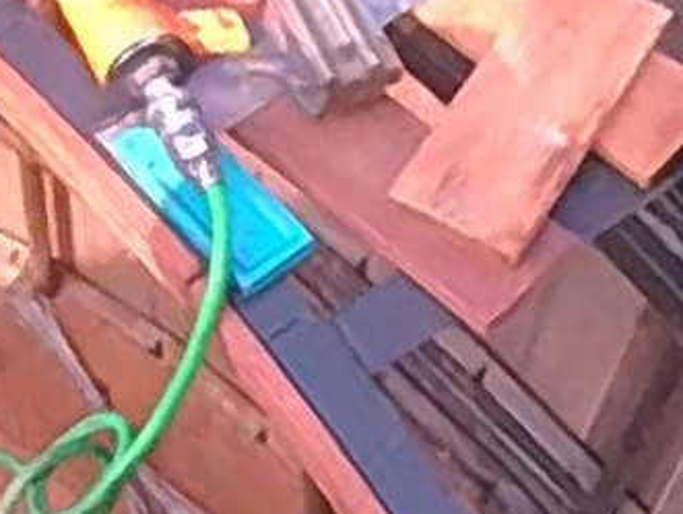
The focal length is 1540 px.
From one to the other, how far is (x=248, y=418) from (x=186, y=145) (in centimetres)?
88.1

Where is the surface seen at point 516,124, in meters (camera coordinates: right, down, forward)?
(0.081, -0.061, 0.713)

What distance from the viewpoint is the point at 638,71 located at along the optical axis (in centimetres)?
74.1

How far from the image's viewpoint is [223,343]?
153.0cm

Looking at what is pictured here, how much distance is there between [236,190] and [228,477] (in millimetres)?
880

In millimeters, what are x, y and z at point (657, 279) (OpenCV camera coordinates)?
(204, 15, 993)

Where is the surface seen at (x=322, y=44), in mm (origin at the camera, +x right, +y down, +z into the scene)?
(-8, -97, 709)

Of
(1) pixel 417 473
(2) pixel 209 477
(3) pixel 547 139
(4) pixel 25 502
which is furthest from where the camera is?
(2) pixel 209 477

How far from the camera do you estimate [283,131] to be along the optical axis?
2.389 feet

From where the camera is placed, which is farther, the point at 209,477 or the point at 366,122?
the point at 209,477

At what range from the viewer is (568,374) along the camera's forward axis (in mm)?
1197

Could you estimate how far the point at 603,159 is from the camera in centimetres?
71.8

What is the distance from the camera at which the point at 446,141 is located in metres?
0.71

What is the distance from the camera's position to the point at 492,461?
124.6cm

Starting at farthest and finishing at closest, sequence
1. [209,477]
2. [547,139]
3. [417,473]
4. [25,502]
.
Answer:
1. [209,477]
2. [25,502]
3. [547,139]
4. [417,473]

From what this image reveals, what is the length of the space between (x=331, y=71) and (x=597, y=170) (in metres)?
0.13

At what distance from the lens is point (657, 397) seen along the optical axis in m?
1.03

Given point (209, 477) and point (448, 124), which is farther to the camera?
point (209, 477)

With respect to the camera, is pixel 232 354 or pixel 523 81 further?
pixel 232 354

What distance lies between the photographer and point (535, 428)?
4.049ft

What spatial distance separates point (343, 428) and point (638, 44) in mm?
241

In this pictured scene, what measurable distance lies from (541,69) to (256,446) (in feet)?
2.85

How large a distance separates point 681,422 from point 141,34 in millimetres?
575
